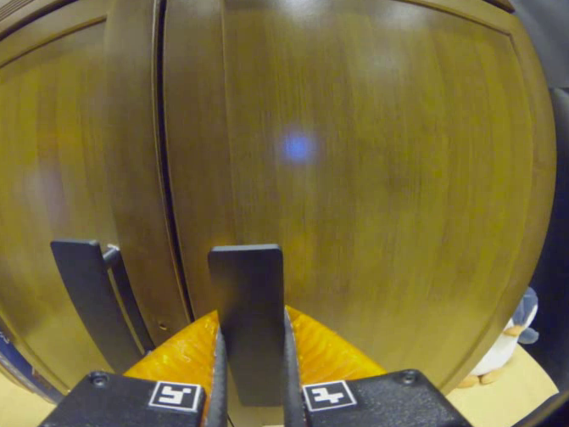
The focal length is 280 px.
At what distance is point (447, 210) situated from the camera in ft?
0.483

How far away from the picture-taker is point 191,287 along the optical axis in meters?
0.149

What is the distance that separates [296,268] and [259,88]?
0.362 ft

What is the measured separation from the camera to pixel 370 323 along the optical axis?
0.562 ft

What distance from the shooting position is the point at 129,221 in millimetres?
131

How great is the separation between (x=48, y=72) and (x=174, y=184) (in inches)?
4.90

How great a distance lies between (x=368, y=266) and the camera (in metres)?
0.155

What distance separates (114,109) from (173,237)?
0.085 m

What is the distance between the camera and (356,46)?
11.4 centimetres

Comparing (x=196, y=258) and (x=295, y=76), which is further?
(x=196, y=258)

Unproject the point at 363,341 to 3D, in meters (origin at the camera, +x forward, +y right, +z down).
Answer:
(0.178, 0.060, 0.107)

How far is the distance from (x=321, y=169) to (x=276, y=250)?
53 millimetres

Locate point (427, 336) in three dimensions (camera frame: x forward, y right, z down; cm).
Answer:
(18.4, 12.1, 11.6)

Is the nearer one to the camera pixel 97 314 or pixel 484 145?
pixel 97 314

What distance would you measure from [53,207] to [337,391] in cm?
18.6

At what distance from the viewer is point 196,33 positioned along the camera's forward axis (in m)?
0.106

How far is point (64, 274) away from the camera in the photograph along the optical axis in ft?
0.338

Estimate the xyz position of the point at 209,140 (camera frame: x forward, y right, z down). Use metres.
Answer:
(0.125, -0.036, -0.040)

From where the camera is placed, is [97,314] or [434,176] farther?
[434,176]

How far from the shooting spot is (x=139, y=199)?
0.421 feet

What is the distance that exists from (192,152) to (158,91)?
0.133 ft
